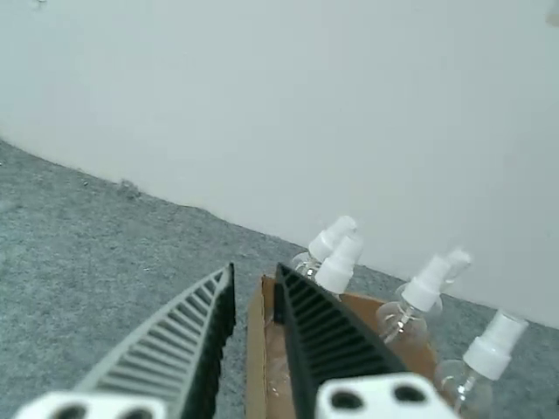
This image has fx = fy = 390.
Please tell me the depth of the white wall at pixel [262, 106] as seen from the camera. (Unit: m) 0.465
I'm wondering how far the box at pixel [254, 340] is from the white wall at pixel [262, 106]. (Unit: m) 0.271
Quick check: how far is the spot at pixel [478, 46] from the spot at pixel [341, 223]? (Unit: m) 0.271
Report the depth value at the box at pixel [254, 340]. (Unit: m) 0.322
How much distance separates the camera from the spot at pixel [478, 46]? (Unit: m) 0.417
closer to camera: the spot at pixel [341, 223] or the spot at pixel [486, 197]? spot at pixel [341, 223]
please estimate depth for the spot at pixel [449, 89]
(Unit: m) 0.438
